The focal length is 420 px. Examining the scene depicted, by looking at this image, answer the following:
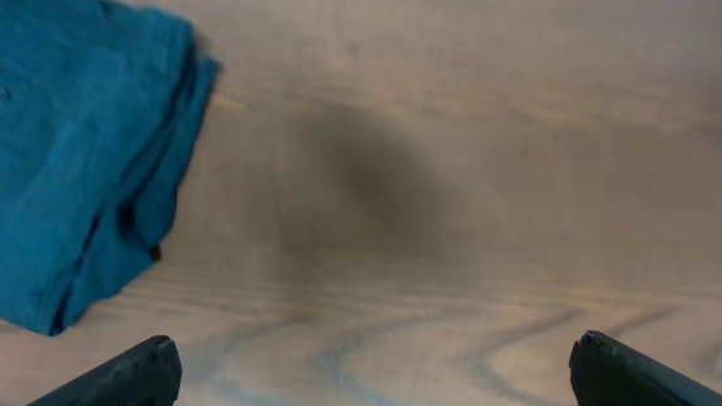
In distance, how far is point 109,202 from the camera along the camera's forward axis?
30.1 centimetres

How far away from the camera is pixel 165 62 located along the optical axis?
34.0cm

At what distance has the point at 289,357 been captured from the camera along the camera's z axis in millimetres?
304

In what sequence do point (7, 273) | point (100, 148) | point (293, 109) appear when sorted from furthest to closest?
point (293, 109), point (100, 148), point (7, 273)

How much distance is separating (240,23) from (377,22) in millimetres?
136

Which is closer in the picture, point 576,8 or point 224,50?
point 224,50

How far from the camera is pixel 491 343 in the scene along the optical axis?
0.32 metres

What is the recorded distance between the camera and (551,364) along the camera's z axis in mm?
314

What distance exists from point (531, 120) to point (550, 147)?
0.03 metres

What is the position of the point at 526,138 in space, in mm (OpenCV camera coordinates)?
(156, -61, 389)

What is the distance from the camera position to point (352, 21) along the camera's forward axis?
0.43 m

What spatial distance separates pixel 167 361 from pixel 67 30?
393 mm

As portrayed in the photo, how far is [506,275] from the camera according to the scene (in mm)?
338

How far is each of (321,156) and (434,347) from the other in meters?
0.18

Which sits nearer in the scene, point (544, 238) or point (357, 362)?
point (357, 362)

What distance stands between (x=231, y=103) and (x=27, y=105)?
0.507 feet

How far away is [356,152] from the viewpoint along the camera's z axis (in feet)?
1.22

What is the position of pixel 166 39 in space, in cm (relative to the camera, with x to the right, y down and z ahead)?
(-15.6, -13.2, 34.1)

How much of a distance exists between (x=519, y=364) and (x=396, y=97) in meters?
0.26

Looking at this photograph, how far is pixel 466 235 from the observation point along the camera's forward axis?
1.144 ft

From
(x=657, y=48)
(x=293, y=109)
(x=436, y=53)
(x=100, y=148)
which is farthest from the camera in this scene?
(x=657, y=48)

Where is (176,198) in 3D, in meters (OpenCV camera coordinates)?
(-0.149, -0.004, 0.344)

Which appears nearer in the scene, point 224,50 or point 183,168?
point 183,168
